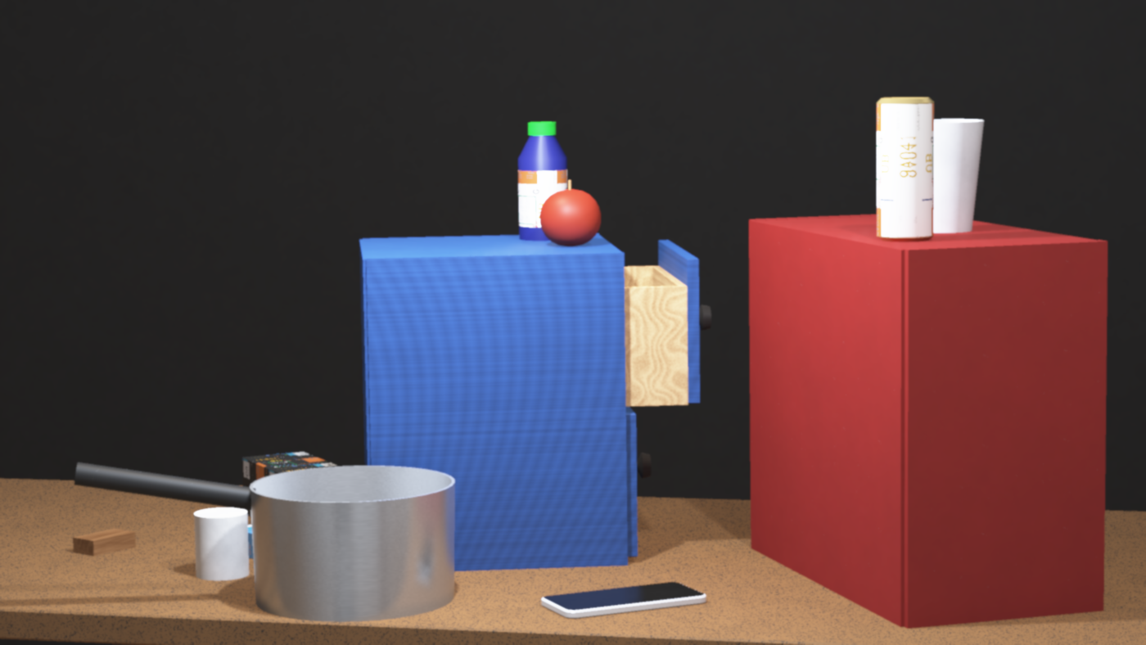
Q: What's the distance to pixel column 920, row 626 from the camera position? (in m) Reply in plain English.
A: Close to 2.37 m.
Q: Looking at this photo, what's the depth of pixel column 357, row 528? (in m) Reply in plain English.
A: Maybe 2.41 m.
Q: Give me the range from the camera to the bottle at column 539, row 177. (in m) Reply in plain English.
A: Depth: 2.77 m.
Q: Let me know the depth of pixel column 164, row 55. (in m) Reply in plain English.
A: The camera is 5.29 m from pixel column 164, row 55.
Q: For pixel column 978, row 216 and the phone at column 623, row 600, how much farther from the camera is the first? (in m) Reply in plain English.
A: Pixel column 978, row 216 sits 2.72 m further back.
